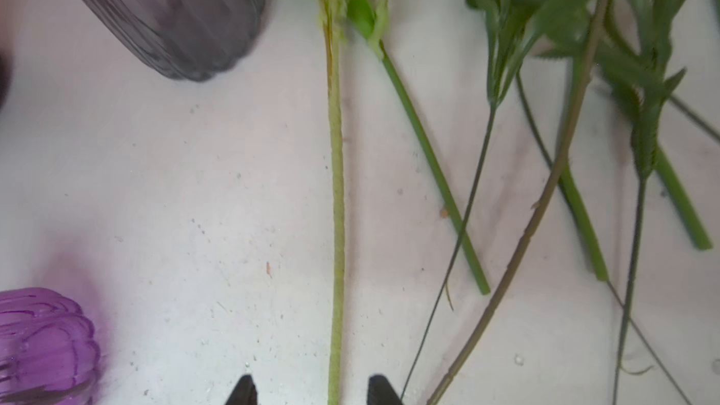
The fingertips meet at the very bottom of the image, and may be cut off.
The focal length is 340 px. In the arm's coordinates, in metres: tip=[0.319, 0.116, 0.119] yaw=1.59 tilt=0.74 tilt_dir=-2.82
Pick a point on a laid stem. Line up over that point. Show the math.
Laid stem: pixel (336, 189)
Going straight down, the gripper lands at: (363, 339)
Error right in the image ≈ -0.010 m
Error up in the image ≈ 0.079 m
Image right, in the arm's axes = (cos(yaw), sin(yaw)) = (cos(1.59), sin(1.59)) = (-0.019, 1.000)
Image up, in the arm's axes = (-sin(yaw), cos(yaw)) = (-1.000, -0.019)
Move = error right * image right + error up * image up = -0.010 * (-0.019, 1.000) + 0.079 * (-1.000, -0.019) = (-0.079, -0.012) m
Goal = tip + move = (0.319, 0.116) + (-0.079, -0.012) = (0.240, 0.104) m
Length of the move = sqrt((-0.079)^2 + (-0.012)^2) = 0.080 m
Already lined up (within 0.02 m)? 0.080 >= 0.02, so no
